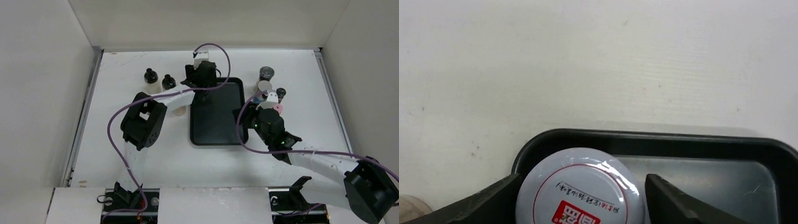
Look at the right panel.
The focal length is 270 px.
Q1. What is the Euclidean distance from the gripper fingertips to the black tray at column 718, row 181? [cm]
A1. 14.2 cm.

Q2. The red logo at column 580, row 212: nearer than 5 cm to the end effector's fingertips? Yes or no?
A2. Yes.

